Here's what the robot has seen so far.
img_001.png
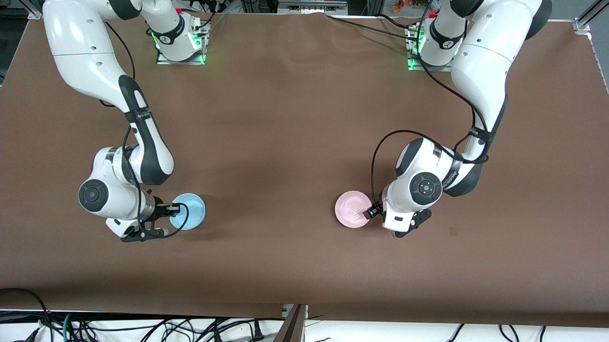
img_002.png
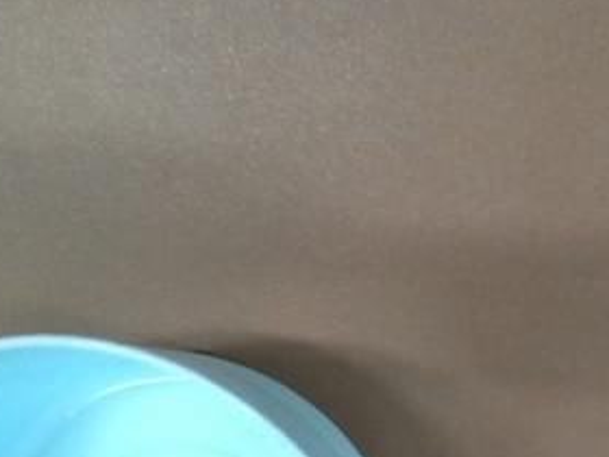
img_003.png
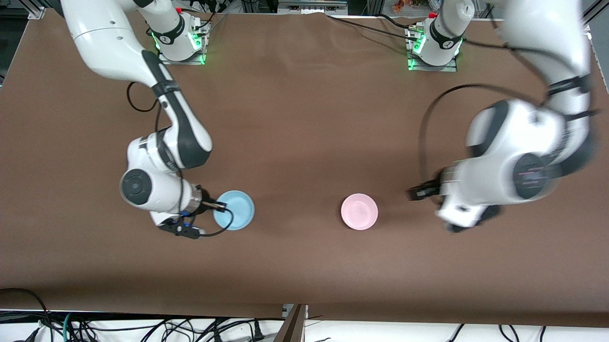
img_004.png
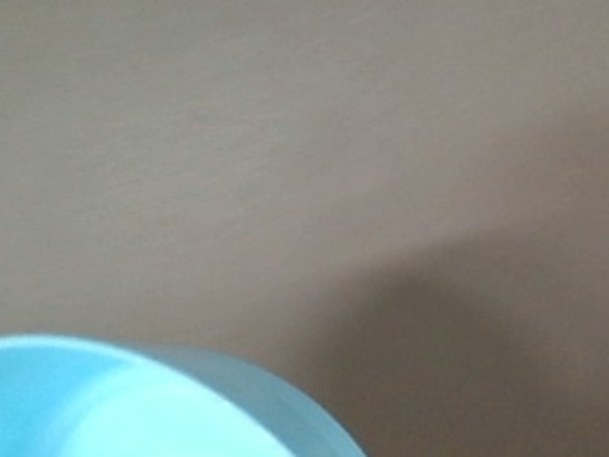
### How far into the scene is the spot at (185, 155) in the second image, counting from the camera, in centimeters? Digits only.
18.0

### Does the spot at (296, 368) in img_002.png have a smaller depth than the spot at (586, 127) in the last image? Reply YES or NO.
YES

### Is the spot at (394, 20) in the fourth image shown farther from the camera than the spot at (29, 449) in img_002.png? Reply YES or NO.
YES

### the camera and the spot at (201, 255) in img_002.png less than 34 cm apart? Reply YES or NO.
YES

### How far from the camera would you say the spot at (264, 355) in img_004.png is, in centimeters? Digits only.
26.7

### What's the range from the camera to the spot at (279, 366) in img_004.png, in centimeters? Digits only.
26.6

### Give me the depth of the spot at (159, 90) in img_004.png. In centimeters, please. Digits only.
26.5

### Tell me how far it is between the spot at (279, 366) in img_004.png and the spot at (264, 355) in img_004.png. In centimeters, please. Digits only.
0.6

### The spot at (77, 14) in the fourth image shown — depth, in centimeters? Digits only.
27.0

